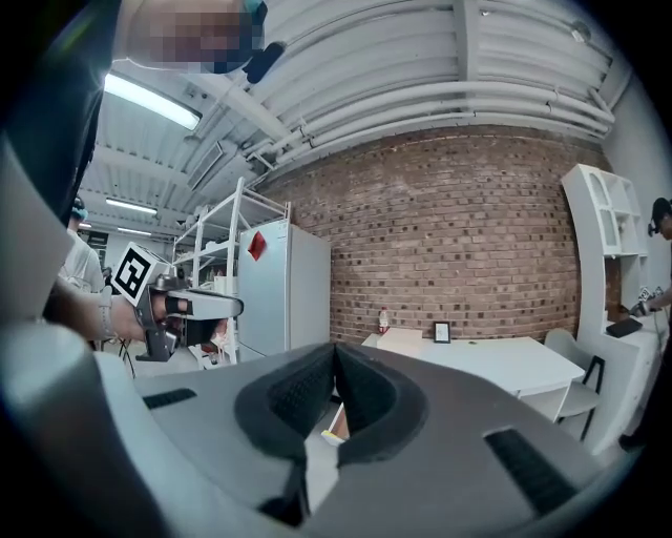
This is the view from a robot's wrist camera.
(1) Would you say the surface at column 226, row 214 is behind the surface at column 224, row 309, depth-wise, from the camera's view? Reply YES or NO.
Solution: YES
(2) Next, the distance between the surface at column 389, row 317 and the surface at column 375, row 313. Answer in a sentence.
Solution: It comes to 11 centimetres.
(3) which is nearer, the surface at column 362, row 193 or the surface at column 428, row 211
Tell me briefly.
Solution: Looks like the surface at column 428, row 211.
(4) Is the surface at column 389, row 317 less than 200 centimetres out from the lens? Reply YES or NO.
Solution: YES
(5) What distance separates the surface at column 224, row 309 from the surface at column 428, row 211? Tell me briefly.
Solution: About 132 centimetres.
